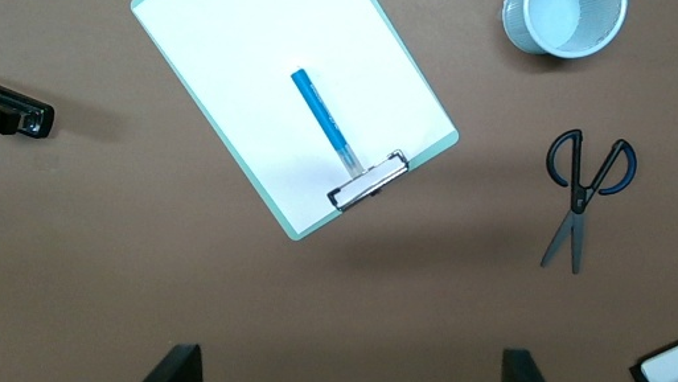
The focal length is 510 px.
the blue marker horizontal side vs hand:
left
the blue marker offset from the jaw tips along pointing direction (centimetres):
38.7
